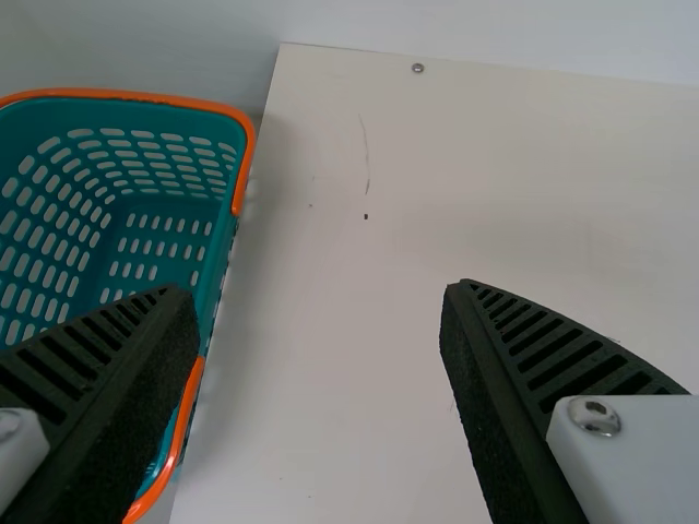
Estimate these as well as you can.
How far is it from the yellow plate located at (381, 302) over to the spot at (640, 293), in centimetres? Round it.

no yellow plate in view

